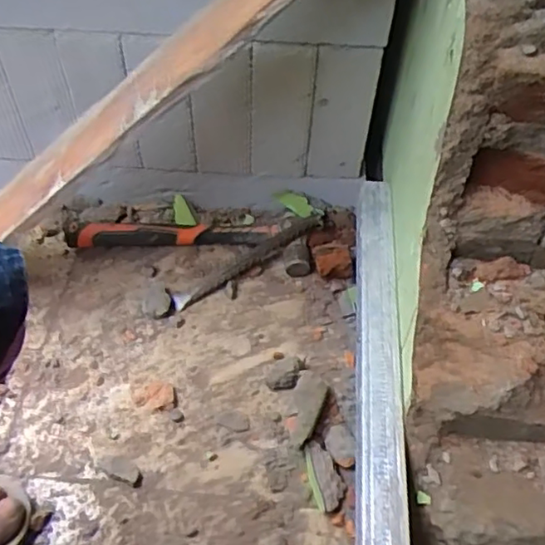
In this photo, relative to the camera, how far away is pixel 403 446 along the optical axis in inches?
20.40

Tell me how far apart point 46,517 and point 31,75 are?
485mm

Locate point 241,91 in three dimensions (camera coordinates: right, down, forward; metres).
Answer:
(-0.036, -0.207, 0.697)

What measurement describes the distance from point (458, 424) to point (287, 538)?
0.23 meters

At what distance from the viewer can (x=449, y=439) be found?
0.51m

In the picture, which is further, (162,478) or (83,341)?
(83,341)

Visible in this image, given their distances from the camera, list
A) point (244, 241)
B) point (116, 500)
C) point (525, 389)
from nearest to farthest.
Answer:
point (525, 389) → point (116, 500) → point (244, 241)

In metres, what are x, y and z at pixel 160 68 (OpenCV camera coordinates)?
(-0.108, -0.197, 0.587)

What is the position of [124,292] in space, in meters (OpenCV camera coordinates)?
(-0.189, 0.026, 0.781)

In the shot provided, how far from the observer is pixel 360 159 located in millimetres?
789

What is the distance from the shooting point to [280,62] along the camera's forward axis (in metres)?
0.68

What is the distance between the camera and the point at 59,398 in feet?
2.28

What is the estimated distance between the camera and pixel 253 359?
0.73 m

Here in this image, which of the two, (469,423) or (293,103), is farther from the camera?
(293,103)

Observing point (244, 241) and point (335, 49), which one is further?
point (244, 241)

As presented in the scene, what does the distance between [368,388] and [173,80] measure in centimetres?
32.4

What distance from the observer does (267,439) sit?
0.68 m

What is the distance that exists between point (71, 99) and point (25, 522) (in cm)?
46.4

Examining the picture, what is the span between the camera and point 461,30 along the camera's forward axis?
0.44 metres

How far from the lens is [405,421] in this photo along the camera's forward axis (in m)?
0.52

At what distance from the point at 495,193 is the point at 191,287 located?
1.362ft

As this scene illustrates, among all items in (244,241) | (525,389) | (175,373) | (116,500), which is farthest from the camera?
(244,241)

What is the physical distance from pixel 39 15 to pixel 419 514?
62.1 centimetres
